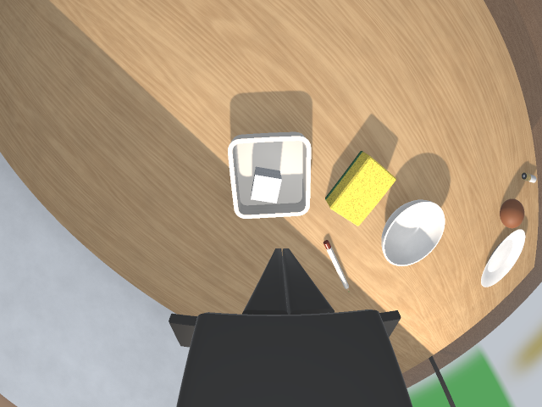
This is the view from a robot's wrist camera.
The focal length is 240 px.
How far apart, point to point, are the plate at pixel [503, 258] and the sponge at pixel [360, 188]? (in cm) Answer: 59.3 cm
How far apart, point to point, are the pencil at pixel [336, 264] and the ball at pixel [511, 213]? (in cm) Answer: 41.5 cm
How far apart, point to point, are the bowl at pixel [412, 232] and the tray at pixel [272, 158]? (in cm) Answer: 28.8 cm
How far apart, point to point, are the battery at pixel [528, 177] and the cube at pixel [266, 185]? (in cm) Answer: 60.9 cm
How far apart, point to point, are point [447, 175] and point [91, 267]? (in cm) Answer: 71.3 cm
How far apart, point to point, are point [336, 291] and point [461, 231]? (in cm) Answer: 30.0 cm
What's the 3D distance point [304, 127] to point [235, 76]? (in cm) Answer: 11.2 cm
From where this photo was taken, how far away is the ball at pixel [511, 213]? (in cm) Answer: 33.4 cm
